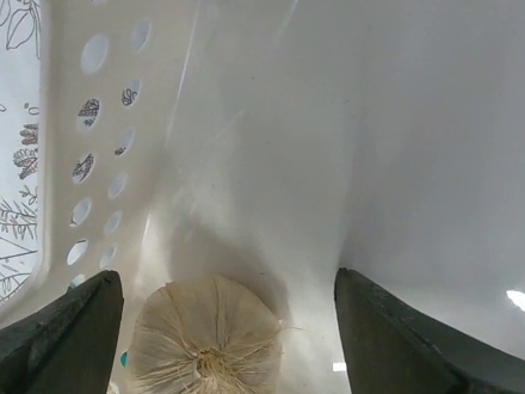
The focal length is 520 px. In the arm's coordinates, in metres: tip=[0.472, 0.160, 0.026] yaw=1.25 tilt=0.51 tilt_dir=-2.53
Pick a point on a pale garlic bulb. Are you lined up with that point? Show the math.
Pale garlic bulb: pixel (207, 359)
Going straight down, the gripper lands at: (251, 247)
Error right in the image ≈ 0.000 m
Error up in the image ≈ -0.018 m
Image right, in the arm's axes = (cos(yaw), sin(yaw)) = (cos(1.25), sin(1.25)) = (0.315, 0.949)
Image up, in the arm's axes = (-sin(yaw), cos(yaw)) = (-0.949, 0.315)
Move = error right × image right + error up × image up = 0.000 × (0.315, 0.949) + (-0.018) × (-0.949, 0.315) = (0.017, -0.006) m
New position = tip + move = (0.472, 0.160) + (0.017, -0.006) = (0.489, 0.154) m
Length of the move = √(0.017² + (-0.006)²) = 0.018 m
Lined up (within 0.02 m)? 0.018 < 0.02, so yes
